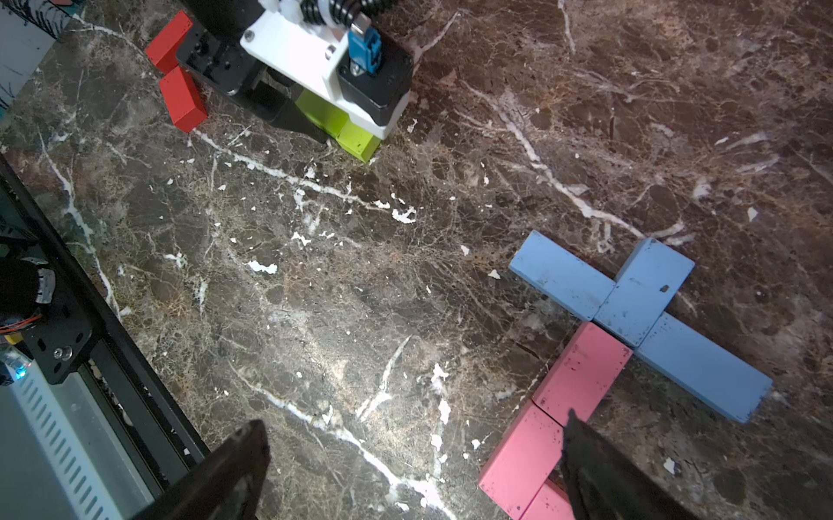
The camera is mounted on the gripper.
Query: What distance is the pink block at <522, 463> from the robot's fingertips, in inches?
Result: I'd put it at 5.0 in.
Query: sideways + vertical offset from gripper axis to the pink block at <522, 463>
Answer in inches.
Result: It's 2.7 in right and 3.8 in down in the gripper's frame.
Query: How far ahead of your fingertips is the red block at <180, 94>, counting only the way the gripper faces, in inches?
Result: Roughly 11.1 in ahead of the tips.
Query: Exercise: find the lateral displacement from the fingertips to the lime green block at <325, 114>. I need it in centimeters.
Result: About 7.9 cm left.
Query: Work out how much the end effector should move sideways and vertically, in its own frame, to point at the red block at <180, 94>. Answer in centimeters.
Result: The in-plane displacement from the gripper axis to the red block at <180, 94> amounts to 24.4 cm left and 10.2 cm up.
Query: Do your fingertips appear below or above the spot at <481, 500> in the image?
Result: In the image, the fingertips are above the spot at <481, 500>.
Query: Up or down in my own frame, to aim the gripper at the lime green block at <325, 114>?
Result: Go up.
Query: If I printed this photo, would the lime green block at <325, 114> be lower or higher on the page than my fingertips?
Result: The lime green block at <325, 114> is higher in the photo.
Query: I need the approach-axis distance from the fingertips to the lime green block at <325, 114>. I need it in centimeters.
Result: Still 22.3 cm.
